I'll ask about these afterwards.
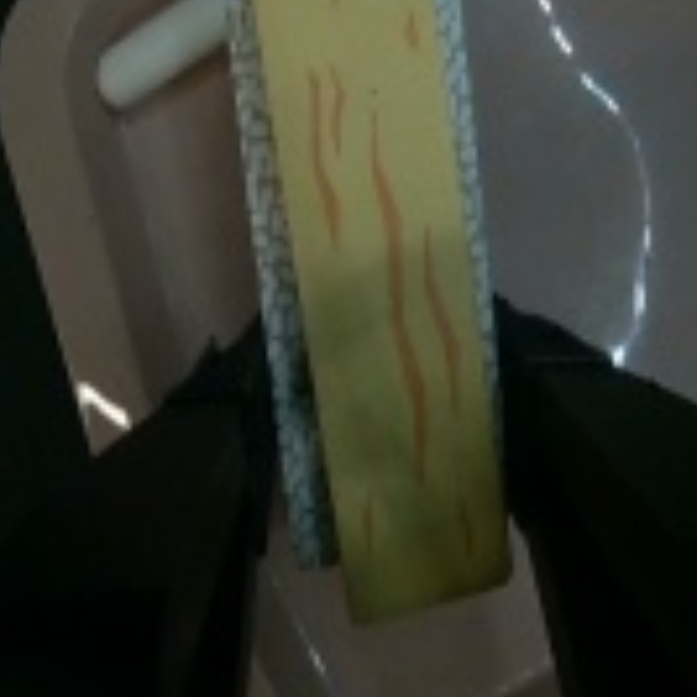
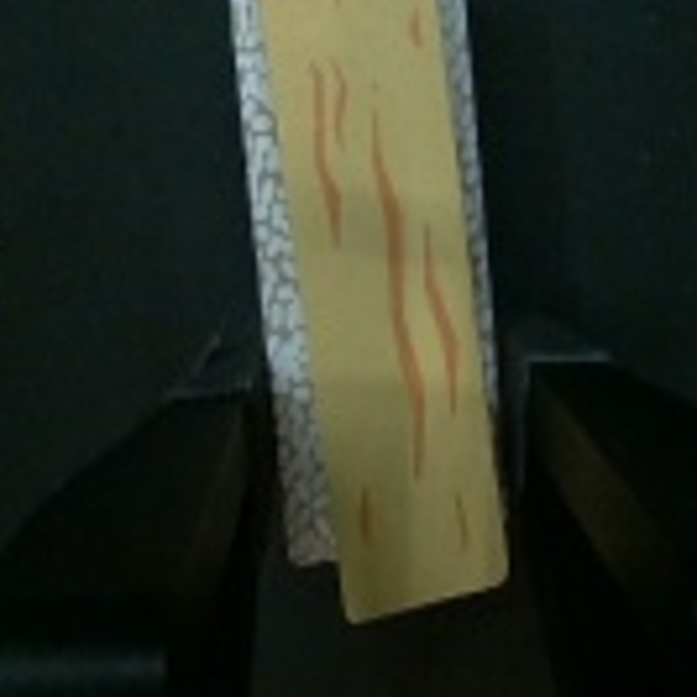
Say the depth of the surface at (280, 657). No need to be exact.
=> About 17 cm
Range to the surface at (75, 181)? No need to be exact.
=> About 17 cm
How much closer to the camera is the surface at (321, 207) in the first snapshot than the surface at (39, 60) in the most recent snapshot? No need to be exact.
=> 6 cm
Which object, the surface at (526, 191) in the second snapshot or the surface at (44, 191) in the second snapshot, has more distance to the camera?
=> The surface at (44, 191) in the second snapshot
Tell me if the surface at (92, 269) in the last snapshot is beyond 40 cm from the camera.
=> Nope
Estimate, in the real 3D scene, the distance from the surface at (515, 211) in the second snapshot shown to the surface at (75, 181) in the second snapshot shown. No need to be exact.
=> About 9 cm
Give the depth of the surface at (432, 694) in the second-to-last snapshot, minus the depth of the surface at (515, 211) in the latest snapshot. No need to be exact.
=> 3 cm
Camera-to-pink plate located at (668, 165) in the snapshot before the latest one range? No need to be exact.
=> About 16 cm
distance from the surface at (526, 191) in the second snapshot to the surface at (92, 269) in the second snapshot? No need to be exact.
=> About 9 cm
